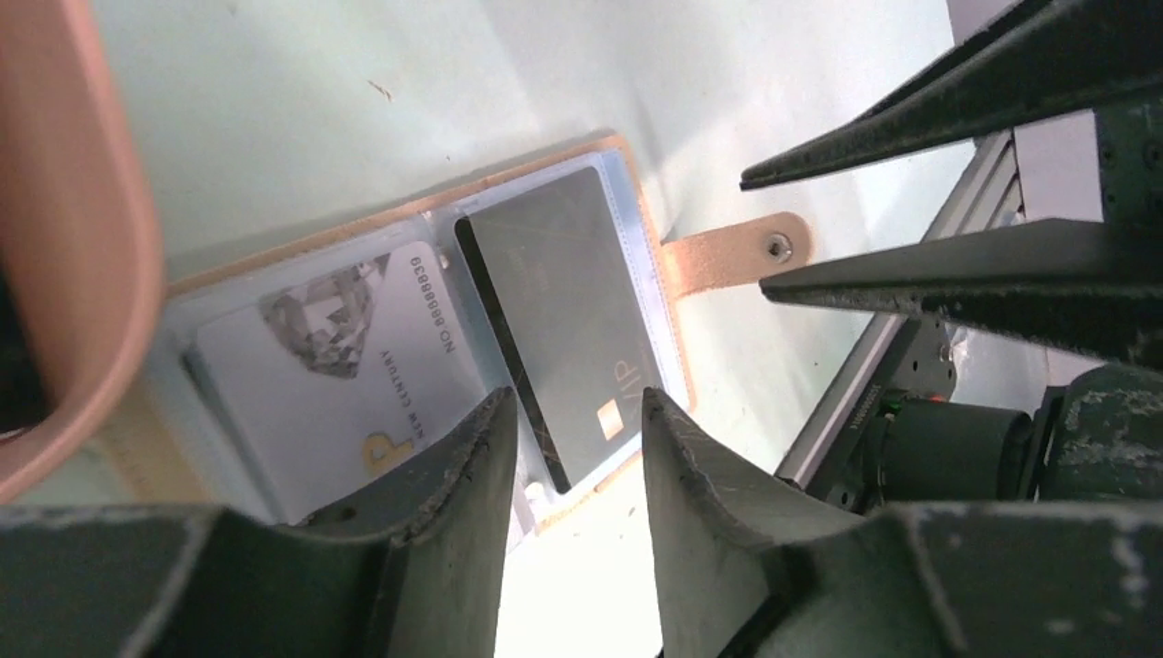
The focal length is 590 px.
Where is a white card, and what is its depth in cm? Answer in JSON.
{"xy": [340, 373], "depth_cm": 12.8}
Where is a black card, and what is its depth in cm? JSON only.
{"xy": [539, 243], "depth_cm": 16.7}
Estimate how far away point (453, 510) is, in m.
0.077
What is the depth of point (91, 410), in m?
0.077
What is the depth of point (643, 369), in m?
0.199
